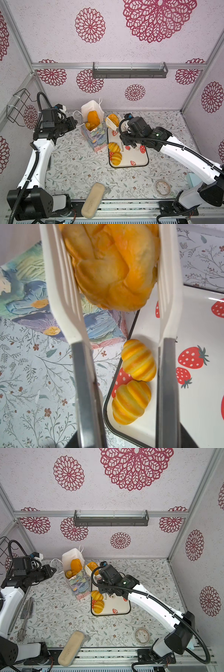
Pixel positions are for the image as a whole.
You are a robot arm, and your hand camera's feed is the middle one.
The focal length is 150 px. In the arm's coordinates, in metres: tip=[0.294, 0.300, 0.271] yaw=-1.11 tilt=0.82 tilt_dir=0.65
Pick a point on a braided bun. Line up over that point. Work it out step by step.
Braided bun: pixel (113, 261)
Spot straight below the gripper: (153, 405)
Gap right in the picture ≈ -0.005 m
Gap up in the picture ≈ 0.094 m
Picture right, in the arm's axes = (cos(yaw), sin(yaw)) = (cos(-1.11), sin(-1.11)) = (0.445, -0.896)
Picture up, in the arm's axes = (-sin(yaw), cos(yaw)) = (0.896, 0.445)
Move = gap right × picture right + gap up × picture up = -0.005 × (0.445, -0.896) + 0.094 × (0.896, 0.445) = (0.082, 0.046) m
Target = tip + move = (0.294, 0.300) + (0.082, 0.046) = (0.376, 0.346) m
Length of the move = √(0.082² + 0.046²) = 0.094 m
Lined up before moving (within 0.02 m)? 0.094 ≥ 0.02, so no
